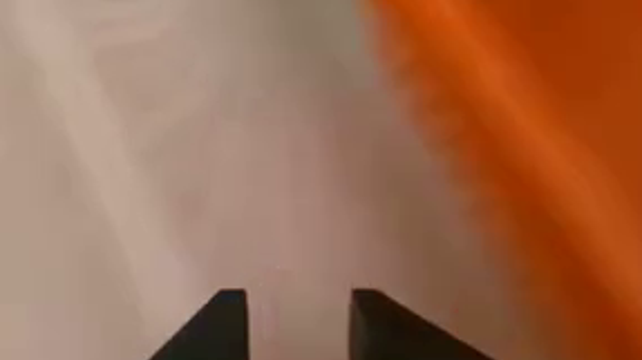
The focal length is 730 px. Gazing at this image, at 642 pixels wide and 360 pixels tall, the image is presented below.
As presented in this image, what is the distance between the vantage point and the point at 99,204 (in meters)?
0.144

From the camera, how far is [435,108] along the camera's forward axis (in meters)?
0.140

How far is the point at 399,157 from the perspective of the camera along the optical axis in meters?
0.145

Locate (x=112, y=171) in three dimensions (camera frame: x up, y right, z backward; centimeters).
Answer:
(0.2, -4.3, -14.6)

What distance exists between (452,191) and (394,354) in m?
0.060

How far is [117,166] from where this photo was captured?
0.480 feet

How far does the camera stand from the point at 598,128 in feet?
0.472

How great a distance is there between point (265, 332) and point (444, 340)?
2.17 inches

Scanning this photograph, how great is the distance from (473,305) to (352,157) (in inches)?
1.42

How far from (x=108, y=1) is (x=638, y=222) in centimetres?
11.6

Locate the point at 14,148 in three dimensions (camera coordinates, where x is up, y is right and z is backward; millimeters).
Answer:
(7, -65, -148)

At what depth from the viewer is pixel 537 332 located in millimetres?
135

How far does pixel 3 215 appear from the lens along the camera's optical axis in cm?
14.4

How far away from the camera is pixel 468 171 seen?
0.453ft

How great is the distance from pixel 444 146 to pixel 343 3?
1.47 inches

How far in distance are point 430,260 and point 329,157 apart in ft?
0.091

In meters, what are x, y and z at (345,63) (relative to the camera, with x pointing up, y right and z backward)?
(0.024, 0.005, -0.151)

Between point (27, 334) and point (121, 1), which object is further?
point (121, 1)

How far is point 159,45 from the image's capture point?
0.505 feet
